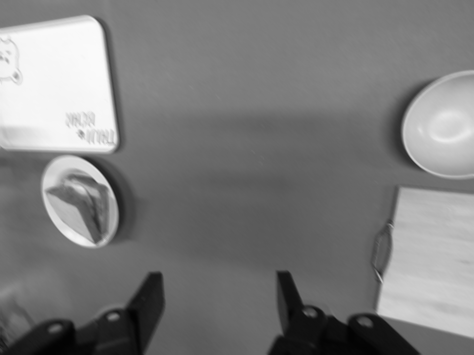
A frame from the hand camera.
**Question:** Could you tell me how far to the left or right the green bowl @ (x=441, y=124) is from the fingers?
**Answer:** Right 29.8 cm

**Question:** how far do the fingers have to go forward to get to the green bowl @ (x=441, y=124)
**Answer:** 24.5 cm

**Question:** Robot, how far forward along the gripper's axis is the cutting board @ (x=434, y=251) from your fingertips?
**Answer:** 26.8 cm

